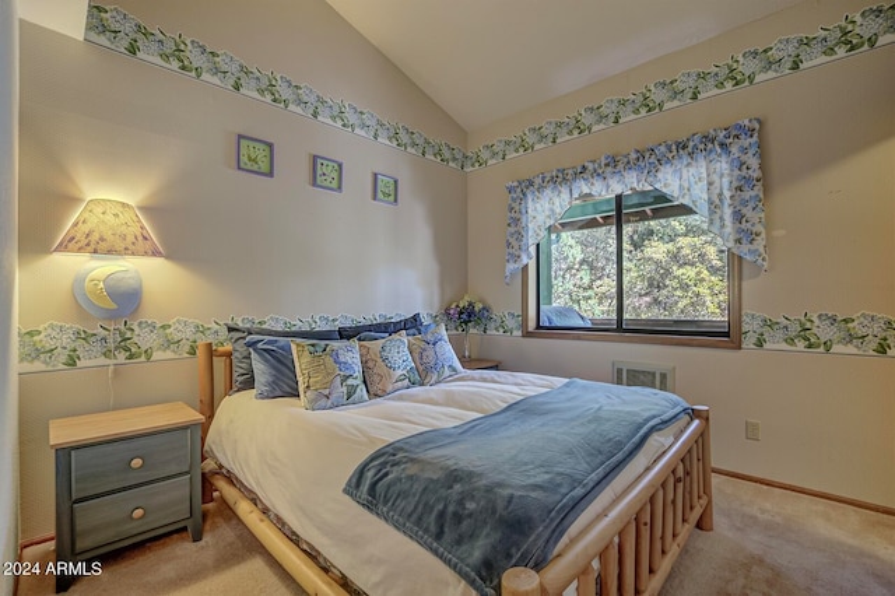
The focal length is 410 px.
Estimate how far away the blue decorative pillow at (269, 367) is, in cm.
223.6
